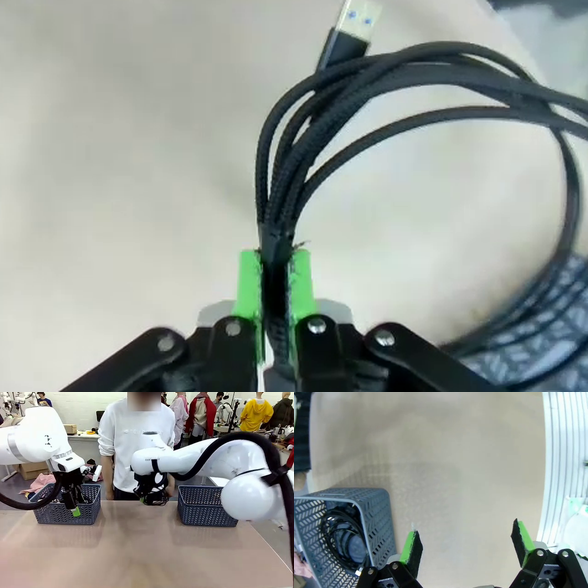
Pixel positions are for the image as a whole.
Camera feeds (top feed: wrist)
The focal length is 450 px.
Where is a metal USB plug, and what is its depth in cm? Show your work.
Position in the image: (349, 30)
Opposite edges: (330, 29), (368, 44)
Span in the image = sqrt((368 - 330)^2 + (44 - 29)^2) = 41 px
Physical span ≈ 1.2 cm
Depth = focal length * physical span / span in the image = 450 * 1.2 / 41 = 13.2 cm
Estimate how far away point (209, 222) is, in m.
0.275
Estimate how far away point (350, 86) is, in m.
0.127
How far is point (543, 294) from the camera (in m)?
0.282
